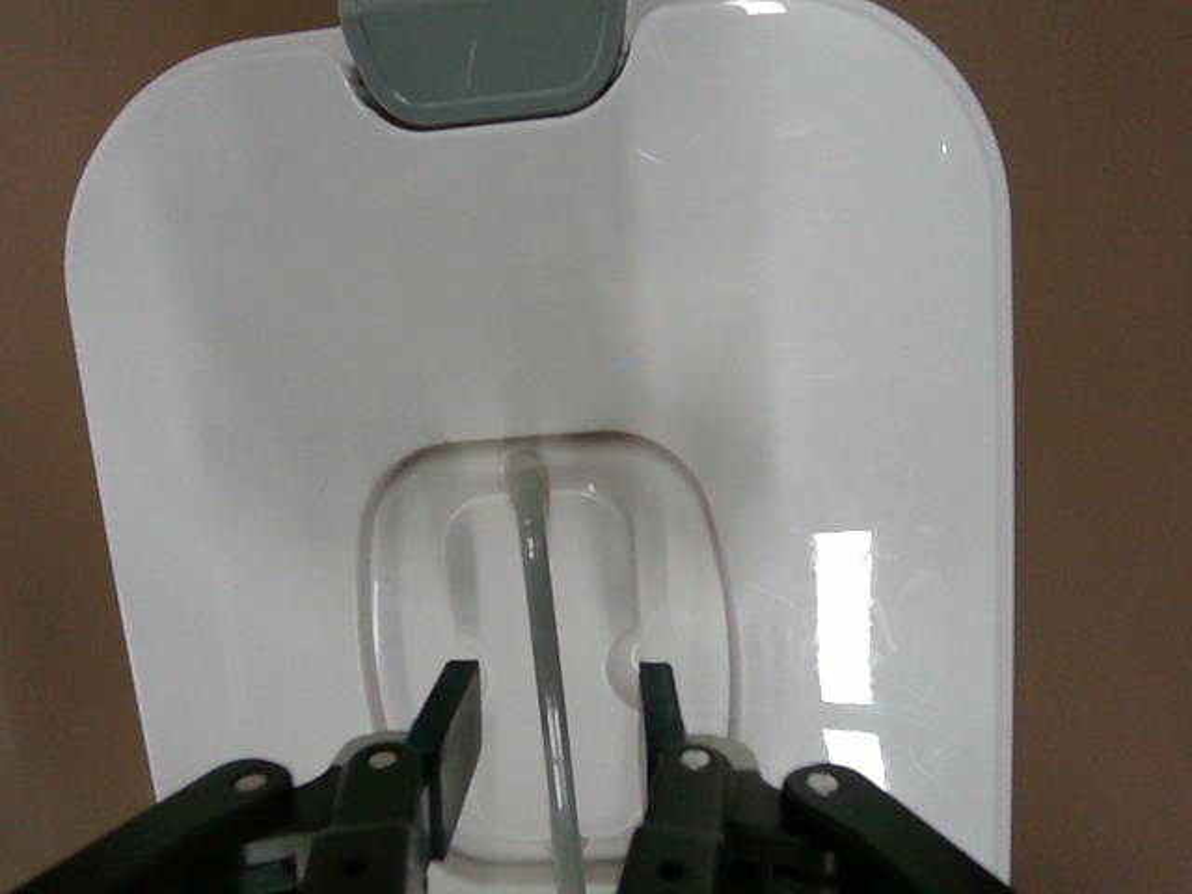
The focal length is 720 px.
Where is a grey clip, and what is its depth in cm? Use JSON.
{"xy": [444, 64], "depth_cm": 15.9}
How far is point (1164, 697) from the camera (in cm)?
32.3
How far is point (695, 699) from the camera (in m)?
0.191
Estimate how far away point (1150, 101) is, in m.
0.289
